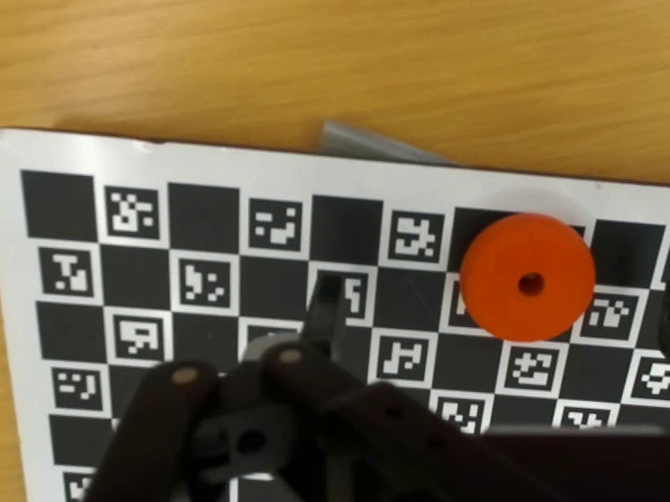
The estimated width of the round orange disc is 3.7 centimetres.
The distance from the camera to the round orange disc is 15.9 centimetres.
